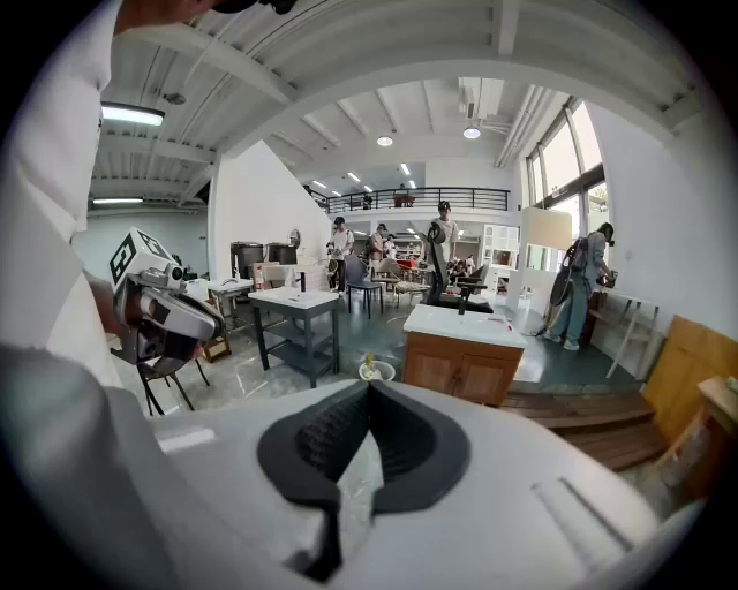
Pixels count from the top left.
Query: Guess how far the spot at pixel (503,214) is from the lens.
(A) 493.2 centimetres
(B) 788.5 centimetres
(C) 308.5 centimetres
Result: A
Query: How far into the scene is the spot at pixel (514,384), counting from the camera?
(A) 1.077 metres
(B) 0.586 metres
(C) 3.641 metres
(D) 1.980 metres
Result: A
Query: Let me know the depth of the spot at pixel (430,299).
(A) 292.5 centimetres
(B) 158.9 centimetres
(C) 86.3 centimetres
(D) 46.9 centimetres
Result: B
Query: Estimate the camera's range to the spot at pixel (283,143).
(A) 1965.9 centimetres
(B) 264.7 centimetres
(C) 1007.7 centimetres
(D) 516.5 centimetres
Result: D
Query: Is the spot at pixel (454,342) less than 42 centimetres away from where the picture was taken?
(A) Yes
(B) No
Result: B
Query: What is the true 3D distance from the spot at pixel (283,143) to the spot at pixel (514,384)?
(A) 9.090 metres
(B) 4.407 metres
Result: A
